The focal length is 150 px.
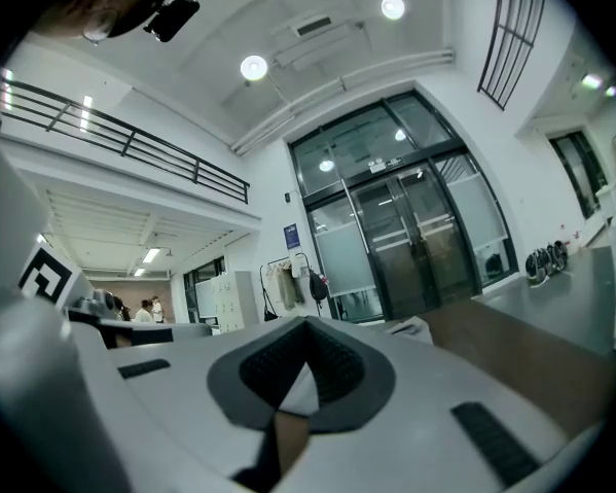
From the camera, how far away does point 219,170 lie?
2.803 metres

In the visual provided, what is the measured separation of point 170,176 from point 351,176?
2982 millimetres

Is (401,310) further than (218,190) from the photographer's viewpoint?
No

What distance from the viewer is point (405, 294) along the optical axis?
7.417 ft

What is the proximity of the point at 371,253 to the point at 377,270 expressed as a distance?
0.297 meters

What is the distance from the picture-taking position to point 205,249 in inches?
163.79

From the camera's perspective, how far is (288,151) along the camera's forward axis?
3.364 meters

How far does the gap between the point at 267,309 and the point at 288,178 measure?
2649mm

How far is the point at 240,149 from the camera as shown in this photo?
3.502 metres

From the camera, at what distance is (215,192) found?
7.607 ft

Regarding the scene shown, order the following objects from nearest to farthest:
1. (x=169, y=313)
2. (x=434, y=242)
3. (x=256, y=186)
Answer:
(x=434, y=242) → (x=256, y=186) → (x=169, y=313)

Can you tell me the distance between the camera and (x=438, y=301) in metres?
2.002

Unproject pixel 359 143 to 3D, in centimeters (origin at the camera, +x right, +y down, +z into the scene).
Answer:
(109.5, -217.0, 282.7)

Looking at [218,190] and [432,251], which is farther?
[218,190]

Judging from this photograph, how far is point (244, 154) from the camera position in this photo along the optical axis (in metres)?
3.757

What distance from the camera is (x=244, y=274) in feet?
10.276

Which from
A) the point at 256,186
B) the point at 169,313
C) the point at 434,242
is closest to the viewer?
the point at 434,242

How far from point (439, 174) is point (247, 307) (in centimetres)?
437.0

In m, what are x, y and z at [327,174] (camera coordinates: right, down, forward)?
(0.416, -1.522, 3.082)

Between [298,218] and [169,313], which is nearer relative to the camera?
[298,218]

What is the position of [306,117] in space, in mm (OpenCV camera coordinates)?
(-17, -3025, 3010)

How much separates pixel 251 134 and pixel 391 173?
331.1cm

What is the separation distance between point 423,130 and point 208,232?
17.016 ft
